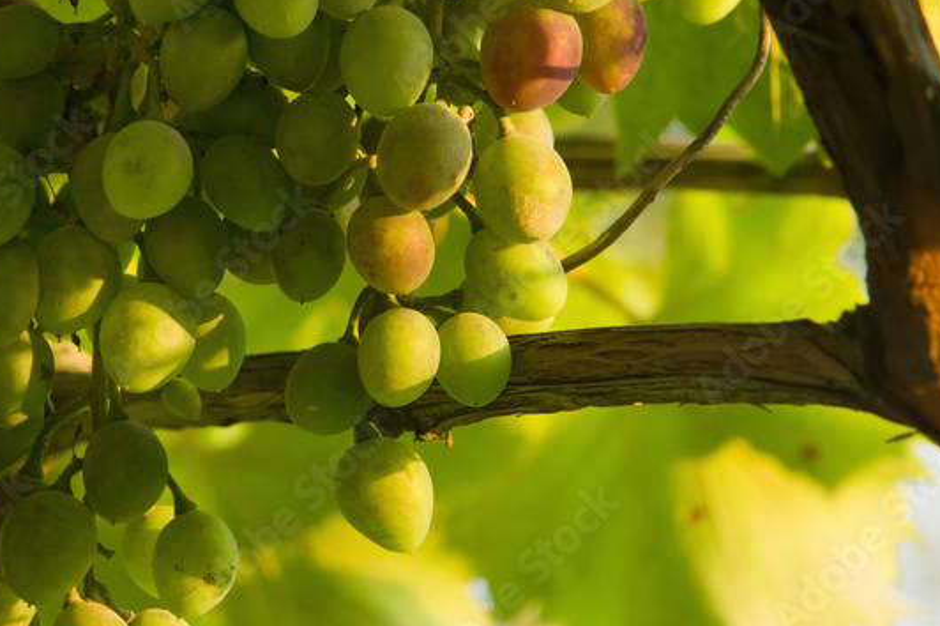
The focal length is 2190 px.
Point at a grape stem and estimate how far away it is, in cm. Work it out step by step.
Location: (679, 158)
Edge pixels: (569, 271), (773, 30)
Apparent size = √((773 - 569)² + (271 - 30)²) = 316 px
Actual size ≈ 6.1 cm
Distance = focal length · actual size / apparent size = 2190 · 6.1 / 316 = 42.3 cm
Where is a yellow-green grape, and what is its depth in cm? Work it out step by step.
Location: (46, 545)
Edge pixels: (27, 600), (66, 492)
Apparent size = √((66 - 27)² + (600 - 492)²) = 115 px
Actual size ≈ 2.0 cm
Distance = focal length · actual size / apparent size = 2190 · 2.0 / 115 = 38.1 cm
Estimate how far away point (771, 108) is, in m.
0.509
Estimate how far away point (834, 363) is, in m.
0.374
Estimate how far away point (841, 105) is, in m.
0.364
